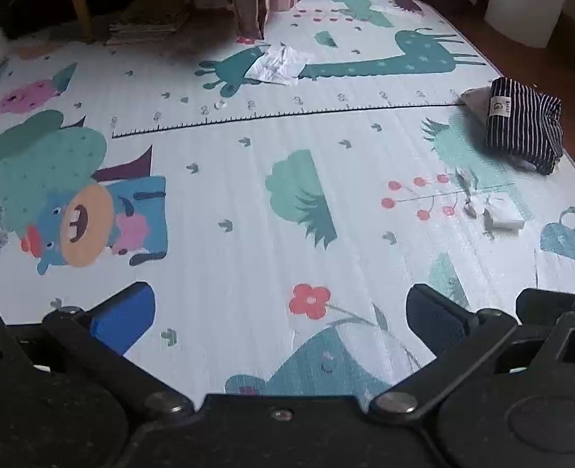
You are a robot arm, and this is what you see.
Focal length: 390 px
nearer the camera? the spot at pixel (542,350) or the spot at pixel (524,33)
the spot at pixel (542,350)

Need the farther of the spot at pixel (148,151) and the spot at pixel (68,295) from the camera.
the spot at pixel (148,151)

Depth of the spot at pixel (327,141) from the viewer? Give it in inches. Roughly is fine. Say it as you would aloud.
twenty-nine inches

